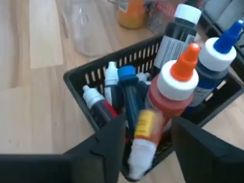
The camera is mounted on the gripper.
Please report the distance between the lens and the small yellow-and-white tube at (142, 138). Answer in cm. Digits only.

12.3

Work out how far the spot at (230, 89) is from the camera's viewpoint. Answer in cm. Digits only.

17.5

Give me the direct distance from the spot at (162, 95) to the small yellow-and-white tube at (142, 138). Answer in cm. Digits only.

3.5

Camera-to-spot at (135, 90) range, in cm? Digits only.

15.9

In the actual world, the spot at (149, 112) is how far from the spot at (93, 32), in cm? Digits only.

19.8

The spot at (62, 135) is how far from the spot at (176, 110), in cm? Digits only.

12.5

